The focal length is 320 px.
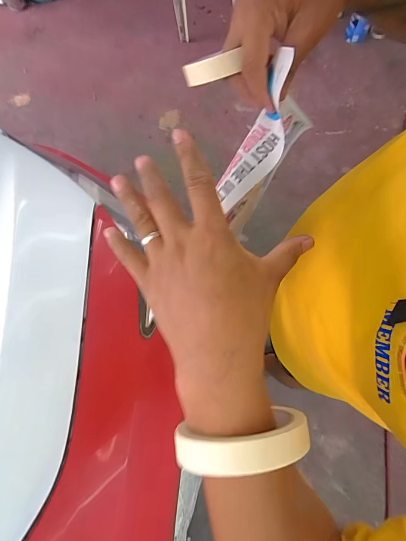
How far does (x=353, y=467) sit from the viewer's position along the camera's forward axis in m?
1.27

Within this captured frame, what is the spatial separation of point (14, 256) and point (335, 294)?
2.022 feet

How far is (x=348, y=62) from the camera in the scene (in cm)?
150.0

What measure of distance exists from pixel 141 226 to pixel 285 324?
307 millimetres

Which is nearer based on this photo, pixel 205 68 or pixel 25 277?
pixel 205 68

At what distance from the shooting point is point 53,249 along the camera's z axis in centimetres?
68.8

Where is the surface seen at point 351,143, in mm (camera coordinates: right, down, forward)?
(761, -651, 1562)

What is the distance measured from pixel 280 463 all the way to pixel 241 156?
260 millimetres

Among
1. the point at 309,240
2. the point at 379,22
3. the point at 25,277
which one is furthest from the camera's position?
the point at 25,277

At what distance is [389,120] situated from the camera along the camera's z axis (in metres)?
1.57

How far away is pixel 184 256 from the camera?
0.745ft

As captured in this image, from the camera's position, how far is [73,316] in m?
0.67

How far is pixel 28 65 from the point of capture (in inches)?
65.18

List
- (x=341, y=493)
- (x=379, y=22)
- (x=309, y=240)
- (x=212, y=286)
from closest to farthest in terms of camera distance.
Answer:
(x=212, y=286) → (x=309, y=240) → (x=379, y=22) → (x=341, y=493)

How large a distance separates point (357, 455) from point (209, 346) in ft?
4.45

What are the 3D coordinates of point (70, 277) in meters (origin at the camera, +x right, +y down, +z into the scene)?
(-0.282, 0.015, 0.696)

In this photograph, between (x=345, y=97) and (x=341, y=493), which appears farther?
(x=345, y=97)

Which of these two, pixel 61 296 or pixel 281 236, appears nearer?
pixel 61 296

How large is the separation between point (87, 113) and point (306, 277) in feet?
5.85

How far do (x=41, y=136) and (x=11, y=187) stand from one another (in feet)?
4.13

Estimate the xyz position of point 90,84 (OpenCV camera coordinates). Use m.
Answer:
(-0.608, -1.020, 1.749)

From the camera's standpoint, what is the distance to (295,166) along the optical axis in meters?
1.45

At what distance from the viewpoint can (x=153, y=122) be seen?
1.63m
